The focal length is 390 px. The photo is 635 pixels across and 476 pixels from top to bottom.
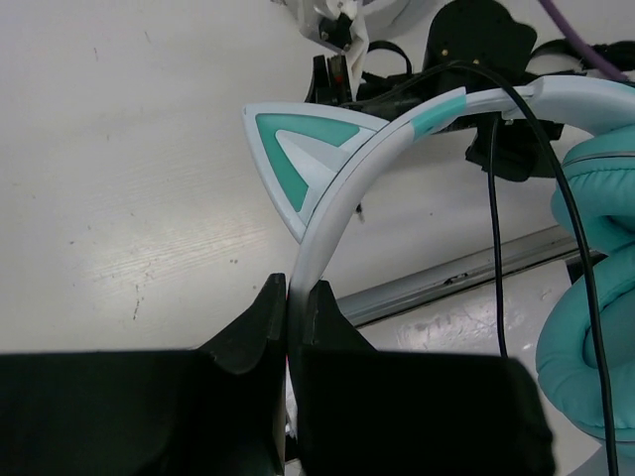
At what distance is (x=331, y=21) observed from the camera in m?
0.275

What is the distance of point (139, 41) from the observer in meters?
0.472

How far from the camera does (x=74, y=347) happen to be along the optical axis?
0.449m

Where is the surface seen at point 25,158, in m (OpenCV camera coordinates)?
(-0.342, -0.098, 0.451)

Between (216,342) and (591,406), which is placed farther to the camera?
(591,406)

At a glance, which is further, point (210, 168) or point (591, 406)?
point (210, 168)

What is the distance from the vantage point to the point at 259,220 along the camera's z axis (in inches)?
18.89

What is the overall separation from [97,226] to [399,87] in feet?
1.217

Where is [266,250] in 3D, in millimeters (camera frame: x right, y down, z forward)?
(-63, 11, 479)

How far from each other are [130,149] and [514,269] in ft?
1.678

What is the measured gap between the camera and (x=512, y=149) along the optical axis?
32.0 centimetres

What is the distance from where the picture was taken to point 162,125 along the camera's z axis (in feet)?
1.545

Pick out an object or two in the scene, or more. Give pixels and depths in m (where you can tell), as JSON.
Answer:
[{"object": "teal-and-white cat ear", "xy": [293, 149], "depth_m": 0.135}, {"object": "cable", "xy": [497, 249]}, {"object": "pale headband", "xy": [342, 193], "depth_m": 0.124}, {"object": "teal ear cushion", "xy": [569, 337], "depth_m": 0.181}]

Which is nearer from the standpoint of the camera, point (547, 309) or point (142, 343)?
point (142, 343)

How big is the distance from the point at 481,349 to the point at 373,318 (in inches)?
5.82

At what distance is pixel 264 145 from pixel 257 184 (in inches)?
13.89

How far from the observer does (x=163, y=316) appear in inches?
18.18

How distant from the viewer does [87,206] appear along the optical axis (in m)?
0.457
